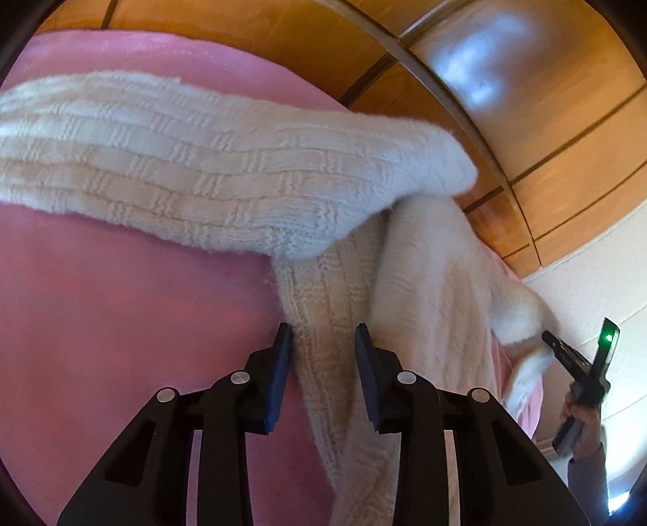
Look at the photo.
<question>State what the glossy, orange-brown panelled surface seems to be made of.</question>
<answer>It seems to be made of polished wood.</answer>
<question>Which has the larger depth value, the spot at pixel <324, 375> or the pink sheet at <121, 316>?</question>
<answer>The spot at pixel <324, 375></answer>
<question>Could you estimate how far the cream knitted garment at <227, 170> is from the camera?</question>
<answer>113 mm</answer>
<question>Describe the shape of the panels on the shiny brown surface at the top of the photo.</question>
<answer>Roughly rectangular</answer>
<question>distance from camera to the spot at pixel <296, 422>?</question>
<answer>103 mm</answer>
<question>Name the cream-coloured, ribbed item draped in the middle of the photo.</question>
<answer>A knitted garment, likely a sweater</answer>
